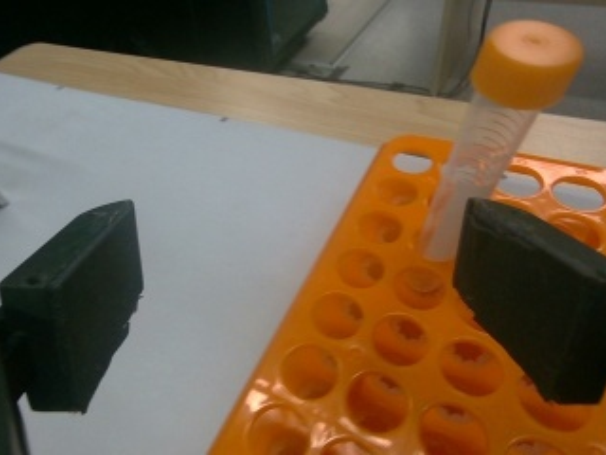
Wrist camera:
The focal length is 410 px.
far object the point at (190, 82) vs the point at (203, 281): point at (190, 82)
far object the point at (603, 359) vs the point at (228, 162): point at (228, 162)
far object the point at (273, 90) vs the point at (576, 19): point at (576, 19)
lens-to-point at (239, 237) distance (inches): 9.5
estimated 3D distance, the point at (603, 359) to the point at (228, 162) (inches): 9.8
the point at (239, 237) → the point at (203, 281) length (inches): 1.4
